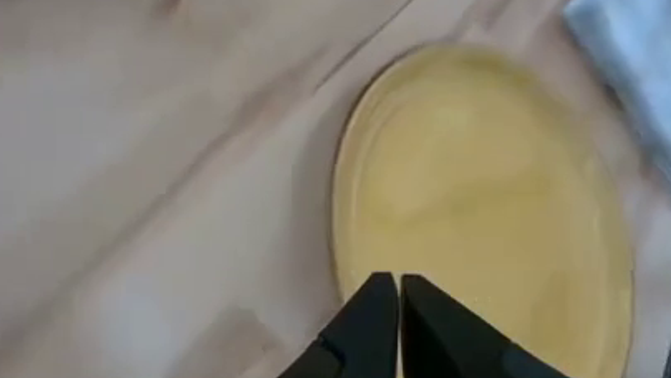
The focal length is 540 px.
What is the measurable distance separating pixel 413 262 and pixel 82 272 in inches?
7.40

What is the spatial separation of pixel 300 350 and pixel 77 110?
0.17 m

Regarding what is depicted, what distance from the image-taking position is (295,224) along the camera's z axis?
0.32 metres

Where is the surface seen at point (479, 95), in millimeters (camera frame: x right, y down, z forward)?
(110, -71, 409)

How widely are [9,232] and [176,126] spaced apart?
9.7 cm

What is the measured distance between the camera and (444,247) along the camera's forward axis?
35.3 centimetres

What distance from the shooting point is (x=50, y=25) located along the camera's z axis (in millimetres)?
273

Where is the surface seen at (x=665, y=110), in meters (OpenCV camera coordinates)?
(0.333, -0.080, 0.532)

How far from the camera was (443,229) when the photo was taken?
358 millimetres

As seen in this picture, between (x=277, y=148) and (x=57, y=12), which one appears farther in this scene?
(x=277, y=148)

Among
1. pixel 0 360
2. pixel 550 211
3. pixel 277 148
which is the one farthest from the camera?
pixel 550 211

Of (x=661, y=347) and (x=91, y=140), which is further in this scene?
(x=661, y=347)

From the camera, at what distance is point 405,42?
0.42m

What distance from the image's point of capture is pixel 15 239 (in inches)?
9.56

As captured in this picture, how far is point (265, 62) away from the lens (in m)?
0.34

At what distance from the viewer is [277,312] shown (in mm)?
301

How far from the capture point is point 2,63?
0.26 meters

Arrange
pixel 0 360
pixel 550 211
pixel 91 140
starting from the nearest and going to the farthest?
pixel 0 360 < pixel 91 140 < pixel 550 211

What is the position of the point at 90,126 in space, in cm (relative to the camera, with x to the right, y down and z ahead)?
(-12.3, -3.1, 27.2)

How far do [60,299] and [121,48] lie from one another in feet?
0.44

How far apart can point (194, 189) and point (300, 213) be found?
0.216ft

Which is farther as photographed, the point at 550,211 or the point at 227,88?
the point at 550,211

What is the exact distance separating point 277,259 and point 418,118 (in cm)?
14.7
